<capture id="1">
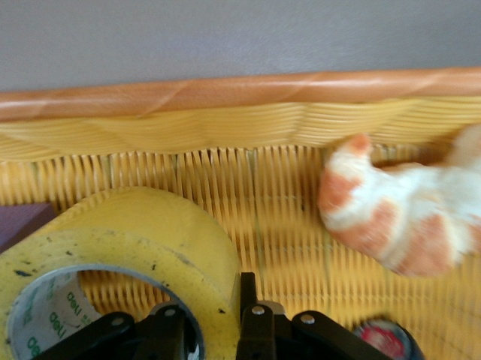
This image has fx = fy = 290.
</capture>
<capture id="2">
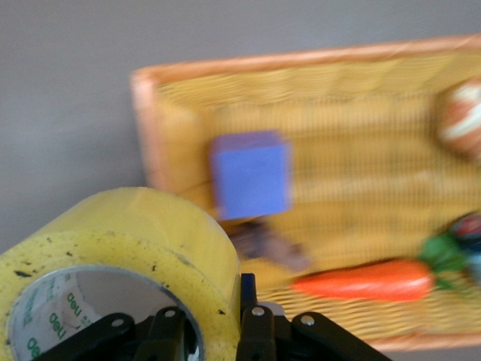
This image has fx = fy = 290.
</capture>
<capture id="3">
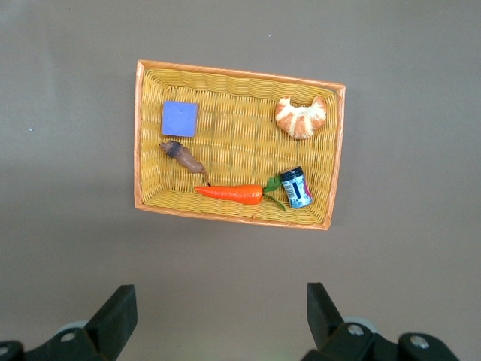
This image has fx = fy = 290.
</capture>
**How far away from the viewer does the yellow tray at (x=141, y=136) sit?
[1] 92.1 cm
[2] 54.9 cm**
2

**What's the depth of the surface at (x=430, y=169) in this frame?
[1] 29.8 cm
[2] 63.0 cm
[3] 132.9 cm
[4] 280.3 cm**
2

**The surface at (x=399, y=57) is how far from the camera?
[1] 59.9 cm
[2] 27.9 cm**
1

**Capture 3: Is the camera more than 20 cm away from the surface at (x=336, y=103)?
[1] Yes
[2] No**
1

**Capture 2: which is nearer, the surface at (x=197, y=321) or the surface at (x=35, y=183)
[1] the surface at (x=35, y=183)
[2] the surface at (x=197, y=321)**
2

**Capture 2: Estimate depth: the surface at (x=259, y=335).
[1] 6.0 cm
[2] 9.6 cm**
2

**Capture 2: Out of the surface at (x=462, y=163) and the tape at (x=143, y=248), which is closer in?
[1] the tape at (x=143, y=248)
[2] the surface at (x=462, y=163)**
1

